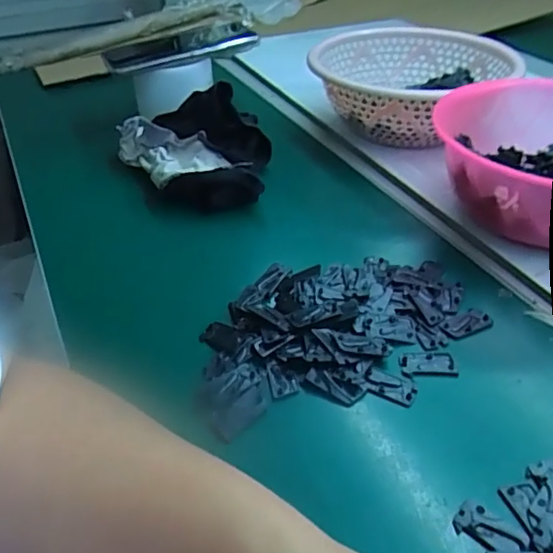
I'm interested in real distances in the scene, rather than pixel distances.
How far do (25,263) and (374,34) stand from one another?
0.596m

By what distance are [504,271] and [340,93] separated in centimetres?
22.0

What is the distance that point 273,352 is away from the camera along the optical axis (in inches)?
14.11

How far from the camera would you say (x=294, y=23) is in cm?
91.1

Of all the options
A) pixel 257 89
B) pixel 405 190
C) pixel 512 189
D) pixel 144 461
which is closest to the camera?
pixel 144 461

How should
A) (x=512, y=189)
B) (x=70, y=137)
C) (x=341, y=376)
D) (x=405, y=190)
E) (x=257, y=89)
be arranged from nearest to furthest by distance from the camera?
(x=341, y=376), (x=512, y=189), (x=405, y=190), (x=70, y=137), (x=257, y=89)

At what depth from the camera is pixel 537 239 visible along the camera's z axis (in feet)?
1.315

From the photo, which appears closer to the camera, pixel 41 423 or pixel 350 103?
pixel 41 423

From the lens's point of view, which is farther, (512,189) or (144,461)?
(512,189)

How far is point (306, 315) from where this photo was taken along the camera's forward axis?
1.234 ft

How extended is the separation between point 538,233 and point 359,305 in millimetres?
138

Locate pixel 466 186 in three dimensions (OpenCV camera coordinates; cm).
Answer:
(14.1, -6.7, 41.9)

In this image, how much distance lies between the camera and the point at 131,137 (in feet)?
1.791

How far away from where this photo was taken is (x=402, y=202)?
1.632 feet

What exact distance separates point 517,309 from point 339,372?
0.461 ft

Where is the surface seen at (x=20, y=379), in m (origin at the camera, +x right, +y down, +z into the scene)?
(-0.122, 0.049, 0.269)

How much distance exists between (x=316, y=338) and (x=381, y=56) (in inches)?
15.95

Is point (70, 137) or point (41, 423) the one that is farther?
point (70, 137)

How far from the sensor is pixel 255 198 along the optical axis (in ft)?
1.646

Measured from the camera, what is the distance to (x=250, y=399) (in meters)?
0.335

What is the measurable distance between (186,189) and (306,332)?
0.194 metres

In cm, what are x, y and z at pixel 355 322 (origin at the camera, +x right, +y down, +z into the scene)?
(5.2, 3.0, 37.0)

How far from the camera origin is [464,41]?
1.949ft
